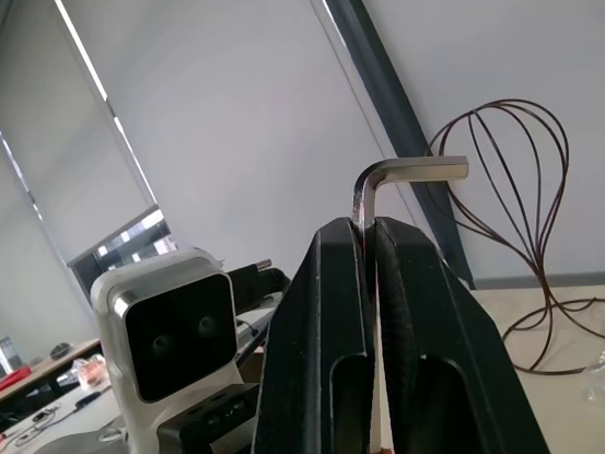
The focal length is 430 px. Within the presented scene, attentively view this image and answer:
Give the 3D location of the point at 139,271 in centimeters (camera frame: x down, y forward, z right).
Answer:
(1.6, 15.4, -5.7)

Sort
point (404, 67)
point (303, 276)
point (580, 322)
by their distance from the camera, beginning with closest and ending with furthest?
1. point (303, 276)
2. point (580, 322)
3. point (404, 67)

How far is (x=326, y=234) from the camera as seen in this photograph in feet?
0.282

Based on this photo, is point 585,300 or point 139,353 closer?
point 139,353

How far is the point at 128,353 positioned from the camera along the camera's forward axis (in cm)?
14.6

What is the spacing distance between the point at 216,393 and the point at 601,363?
1.222 feet

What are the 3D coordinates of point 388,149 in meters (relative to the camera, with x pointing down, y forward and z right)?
(-0.190, 1.050, 0.213)

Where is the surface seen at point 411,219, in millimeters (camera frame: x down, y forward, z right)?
(-19, 1053, 269)

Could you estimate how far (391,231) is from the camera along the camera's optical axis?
0.279ft

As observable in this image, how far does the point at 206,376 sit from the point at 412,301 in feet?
0.406

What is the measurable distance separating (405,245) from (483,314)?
18 millimetres

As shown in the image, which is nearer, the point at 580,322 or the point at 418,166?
the point at 418,166

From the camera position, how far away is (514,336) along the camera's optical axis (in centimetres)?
54.1

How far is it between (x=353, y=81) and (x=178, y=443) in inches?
40.13

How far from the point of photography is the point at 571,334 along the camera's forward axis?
486 millimetres

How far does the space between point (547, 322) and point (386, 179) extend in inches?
21.03

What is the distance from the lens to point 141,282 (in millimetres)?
150

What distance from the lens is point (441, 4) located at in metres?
0.834

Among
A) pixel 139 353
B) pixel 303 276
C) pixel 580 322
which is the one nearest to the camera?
pixel 303 276

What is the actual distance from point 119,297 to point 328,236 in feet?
0.297

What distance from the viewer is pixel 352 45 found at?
101.2 cm

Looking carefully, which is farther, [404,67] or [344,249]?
[404,67]

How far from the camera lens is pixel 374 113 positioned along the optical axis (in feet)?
3.420
